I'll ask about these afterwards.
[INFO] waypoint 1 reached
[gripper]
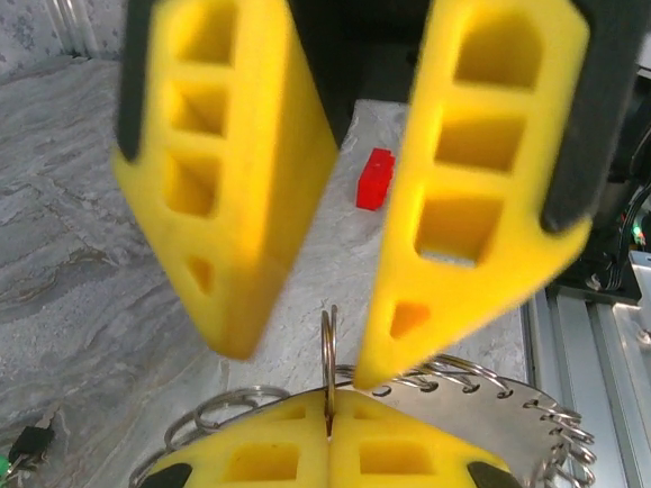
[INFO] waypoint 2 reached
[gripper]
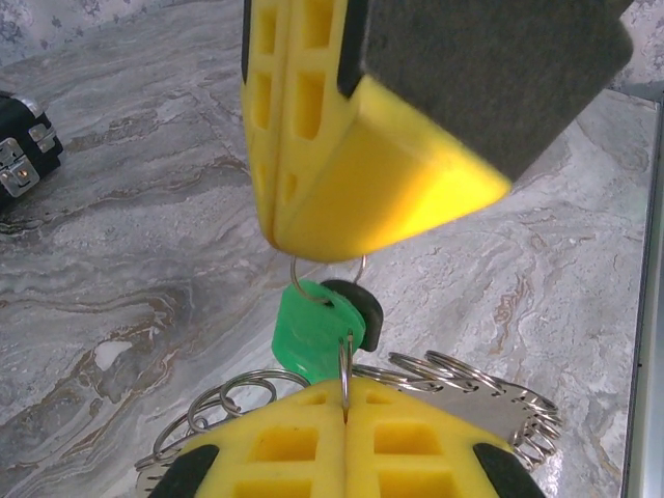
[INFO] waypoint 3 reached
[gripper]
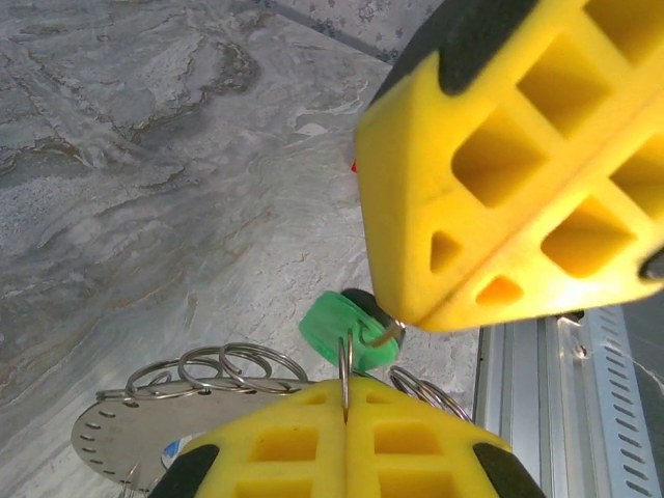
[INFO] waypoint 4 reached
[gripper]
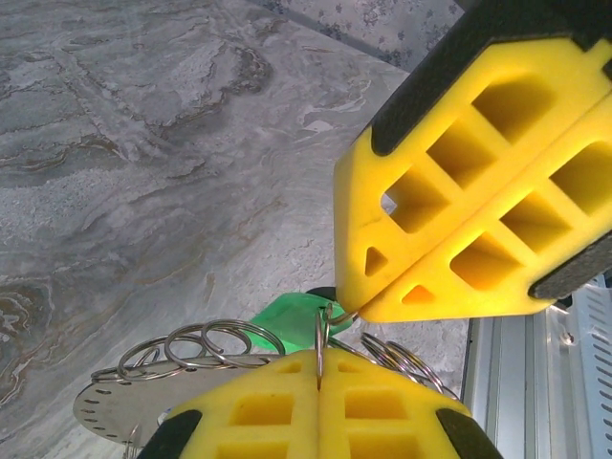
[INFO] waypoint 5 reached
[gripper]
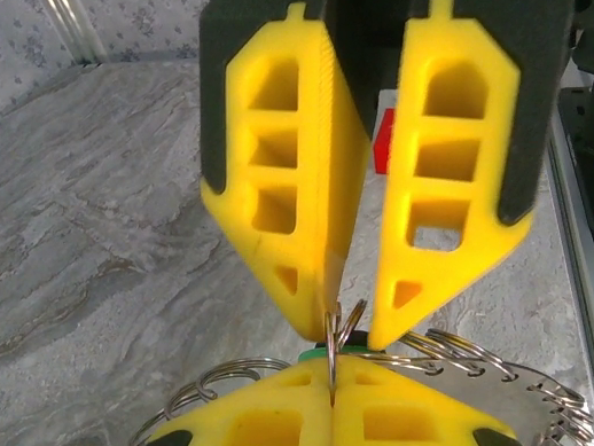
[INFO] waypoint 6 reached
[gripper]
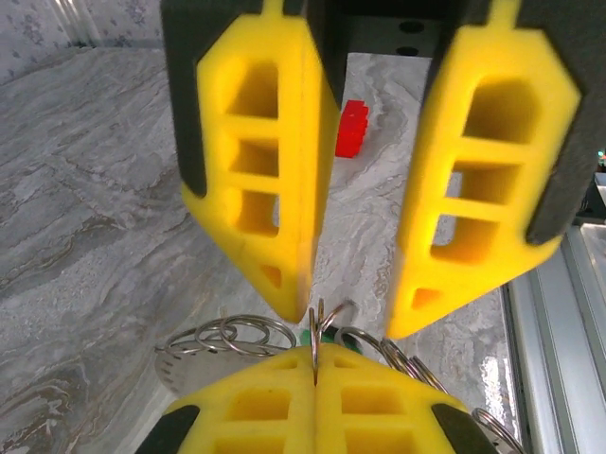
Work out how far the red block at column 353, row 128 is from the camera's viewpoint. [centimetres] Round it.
approximately 38 cm
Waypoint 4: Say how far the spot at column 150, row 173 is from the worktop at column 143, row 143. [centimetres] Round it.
approximately 4 cm
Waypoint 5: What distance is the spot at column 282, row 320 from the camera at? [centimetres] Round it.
approximately 32 cm
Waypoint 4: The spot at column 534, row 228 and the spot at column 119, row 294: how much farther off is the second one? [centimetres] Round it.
approximately 18 cm
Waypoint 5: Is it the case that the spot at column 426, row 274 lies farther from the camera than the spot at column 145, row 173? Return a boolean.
false
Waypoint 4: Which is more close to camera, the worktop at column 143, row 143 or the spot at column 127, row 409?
the spot at column 127, row 409
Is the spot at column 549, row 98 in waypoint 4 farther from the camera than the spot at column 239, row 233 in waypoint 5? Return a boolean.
false
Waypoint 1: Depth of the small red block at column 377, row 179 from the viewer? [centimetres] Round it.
approximately 41 cm
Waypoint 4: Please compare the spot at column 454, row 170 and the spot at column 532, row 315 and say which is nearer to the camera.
the spot at column 454, row 170
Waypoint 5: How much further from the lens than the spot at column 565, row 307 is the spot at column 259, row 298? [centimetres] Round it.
approximately 6 cm
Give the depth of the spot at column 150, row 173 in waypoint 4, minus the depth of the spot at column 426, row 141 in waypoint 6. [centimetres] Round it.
26 cm
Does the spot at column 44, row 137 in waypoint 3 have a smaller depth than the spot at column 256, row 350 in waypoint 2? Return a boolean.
false
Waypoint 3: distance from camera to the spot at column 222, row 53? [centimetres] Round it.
approximately 46 cm
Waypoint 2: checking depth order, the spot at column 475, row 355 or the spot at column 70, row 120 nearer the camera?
the spot at column 475, row 355
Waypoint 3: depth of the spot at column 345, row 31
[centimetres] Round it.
approximately 64 cm
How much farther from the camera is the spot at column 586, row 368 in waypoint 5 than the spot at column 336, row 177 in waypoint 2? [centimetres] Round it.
19 cm
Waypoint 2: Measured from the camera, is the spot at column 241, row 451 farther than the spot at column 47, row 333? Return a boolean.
false
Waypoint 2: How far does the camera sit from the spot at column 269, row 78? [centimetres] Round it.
approximately 8 cm
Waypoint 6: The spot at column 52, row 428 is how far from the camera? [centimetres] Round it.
approximately 23 cm
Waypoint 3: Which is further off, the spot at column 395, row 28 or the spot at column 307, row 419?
the spot at column 395, row 28
